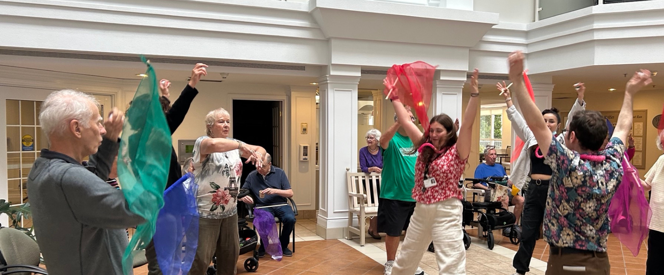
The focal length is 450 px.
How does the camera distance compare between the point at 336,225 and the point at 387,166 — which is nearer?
the point at 387,166

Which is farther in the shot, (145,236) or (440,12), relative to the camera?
(440,12)

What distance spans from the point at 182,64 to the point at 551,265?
484 cm

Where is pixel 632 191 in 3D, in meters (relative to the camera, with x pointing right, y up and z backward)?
(1.71, -0.30, -2.58)

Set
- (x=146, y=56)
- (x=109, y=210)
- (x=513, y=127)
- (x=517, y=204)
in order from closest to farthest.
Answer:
1. (x=109, y=210)
2. (x=513, y=127)
3. (x=146, y=56)
4. (x=517, y=204)

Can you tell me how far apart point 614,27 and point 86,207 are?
21.7ft

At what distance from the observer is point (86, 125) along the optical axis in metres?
1.69

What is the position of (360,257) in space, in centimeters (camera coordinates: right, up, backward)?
(34, -143, -541)

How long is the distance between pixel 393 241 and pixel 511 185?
2504mm

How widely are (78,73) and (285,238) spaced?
376 centimetres

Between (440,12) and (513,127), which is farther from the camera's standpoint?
(440,12)

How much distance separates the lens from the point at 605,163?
2105 millimetres

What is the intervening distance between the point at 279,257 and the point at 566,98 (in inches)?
377

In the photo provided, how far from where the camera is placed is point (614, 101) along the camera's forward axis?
36.3ft

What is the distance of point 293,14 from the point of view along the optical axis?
19.6ft

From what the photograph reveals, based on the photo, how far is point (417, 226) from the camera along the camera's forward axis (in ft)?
10.4

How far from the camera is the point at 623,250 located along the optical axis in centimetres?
585

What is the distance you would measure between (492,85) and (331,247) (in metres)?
4.36

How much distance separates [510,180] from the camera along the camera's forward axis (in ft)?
14.1

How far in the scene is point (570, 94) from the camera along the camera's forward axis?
1065cm

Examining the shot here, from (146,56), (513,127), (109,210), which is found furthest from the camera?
(146,56)

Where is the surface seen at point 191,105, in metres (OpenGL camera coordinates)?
(-2.40, 0.54, -7.74)

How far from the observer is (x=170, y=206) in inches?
88.0
